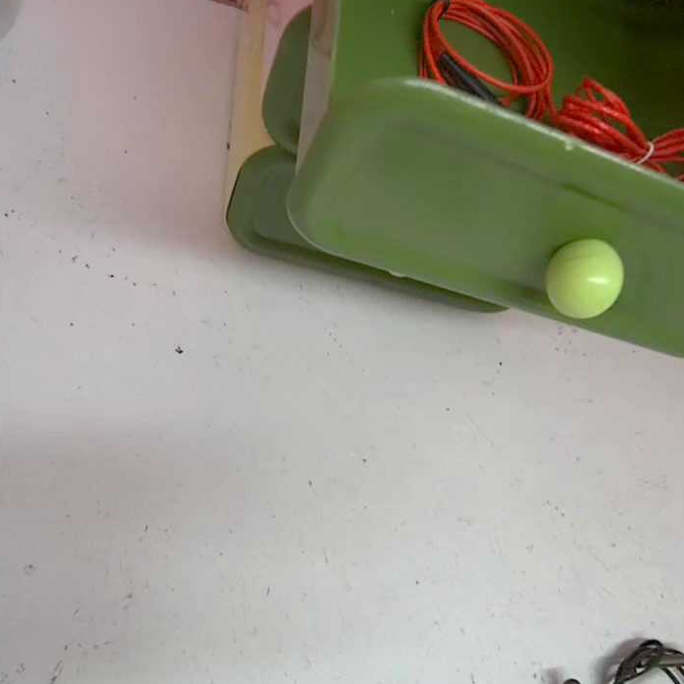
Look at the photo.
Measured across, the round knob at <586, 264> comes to 2.4 centimetres.
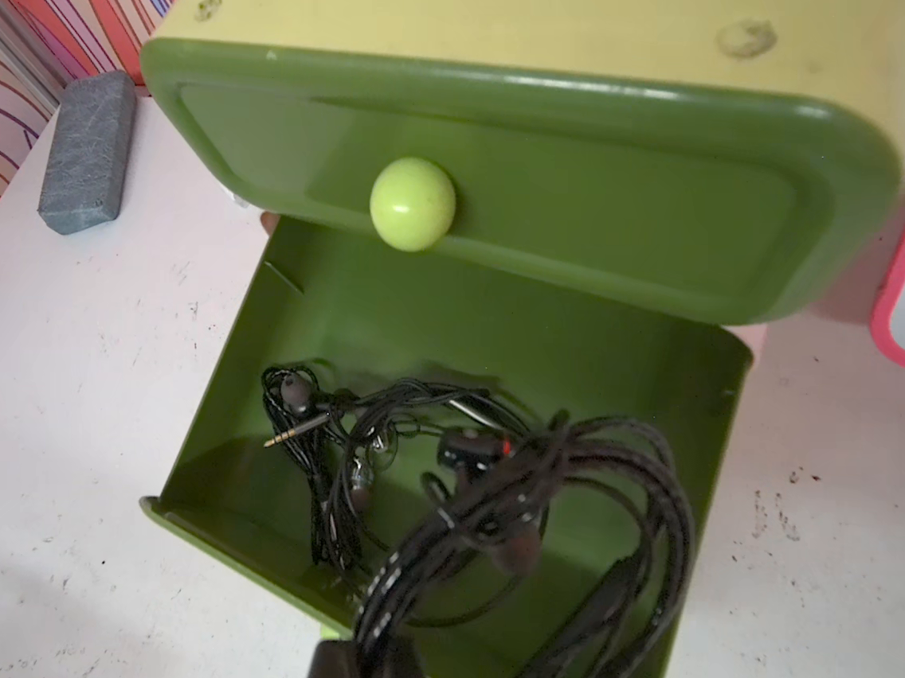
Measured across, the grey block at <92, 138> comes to 7.3 centimetres.
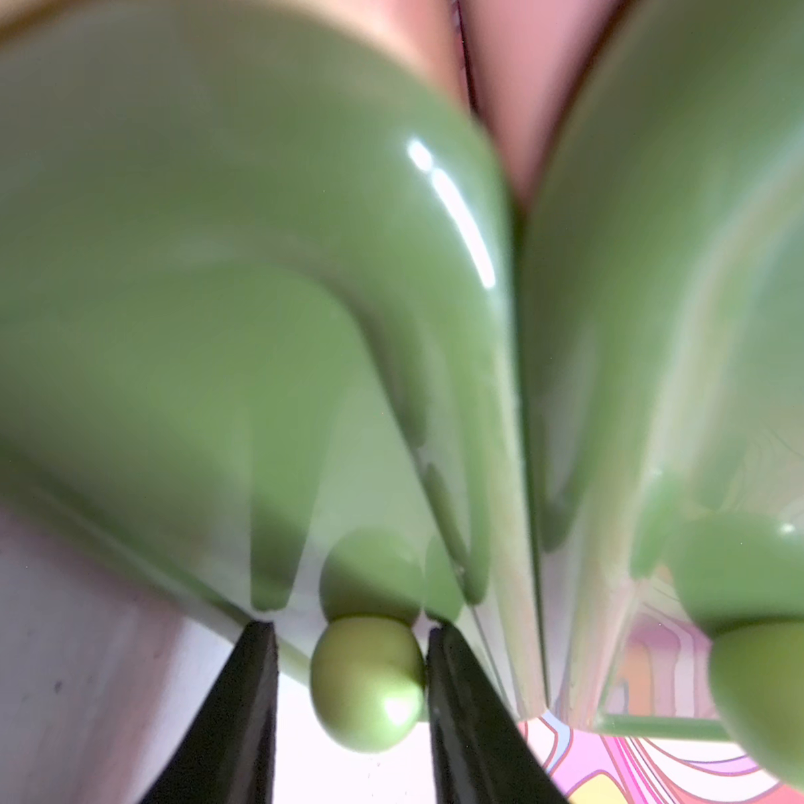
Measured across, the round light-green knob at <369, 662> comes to 2.3 centimetres.
